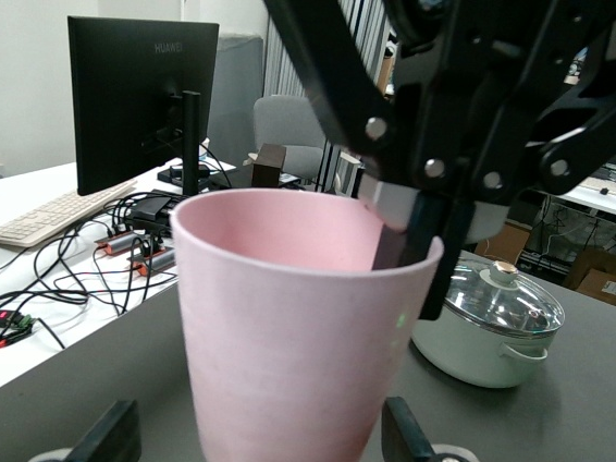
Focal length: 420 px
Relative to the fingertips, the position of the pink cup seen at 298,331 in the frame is higher.
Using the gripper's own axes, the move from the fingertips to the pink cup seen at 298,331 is 0.013 m to the right, 0.050 m up and 0.052 m back.
